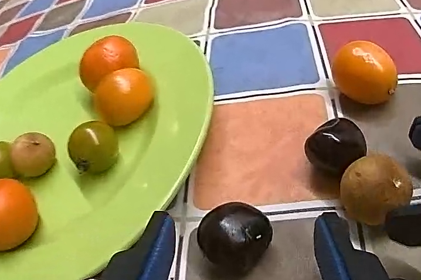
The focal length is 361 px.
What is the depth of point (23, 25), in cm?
38.8
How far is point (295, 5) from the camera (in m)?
0.269
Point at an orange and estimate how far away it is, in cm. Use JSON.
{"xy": [365, 72], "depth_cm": 16.9}
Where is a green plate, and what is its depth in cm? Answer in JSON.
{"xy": [61, 200], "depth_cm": 17.4}
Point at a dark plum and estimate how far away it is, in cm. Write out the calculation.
Position in the image: (234, 240)
Edge pixels: (207, 259), (264, 214)
Size in the image = √((264 - 207)² + (259 - 214)²) = 73 px
True size ≈ 2.7 cm
Distance = focal length × true size / size in the image = 361 × 2.7 / 73 = 13.4 cm
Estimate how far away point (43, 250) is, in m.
0.145
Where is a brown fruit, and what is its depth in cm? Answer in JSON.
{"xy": [376, 189], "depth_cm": 12.5}
